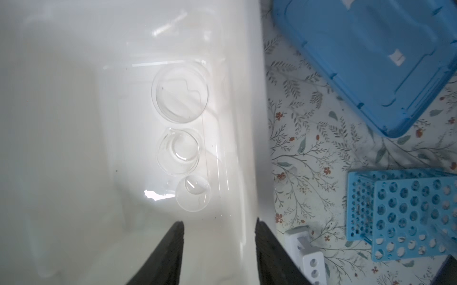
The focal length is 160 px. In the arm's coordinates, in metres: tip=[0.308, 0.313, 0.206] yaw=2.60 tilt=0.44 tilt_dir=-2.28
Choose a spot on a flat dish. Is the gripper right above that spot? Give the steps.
Flat dish: pixel (180, 92)
Going straight down, the gripper lands at: (210, 165)
Error right in the image ≈ -0.051 m
Error up in the image ≈ 0.120 m
Image right, in the arm's axes = (cos(yaw), sin(yaw)) = (cos(2.60), sin(2.60)) = (-0.857, 0.516)
Image up, in the arm's axes = (-sin(yaw), cos(yaw)) = (-0.516, -0.857)
Move = error right · image right + error up · image up = -0.051 · (-0.857, 0.516) + 0.120 · (-0.516, -0.857) = (-0.018, -0.129) m
Target = tip + move = (0.308, 0.313) + (-0.018, -0.129) = (0.290, 0.184) m
Length of the move = √((-0.018)² + (-0.129)²) = 0.130 m
Lined up (within 0.02 m)? 0.130 ≥ 0.02, so no
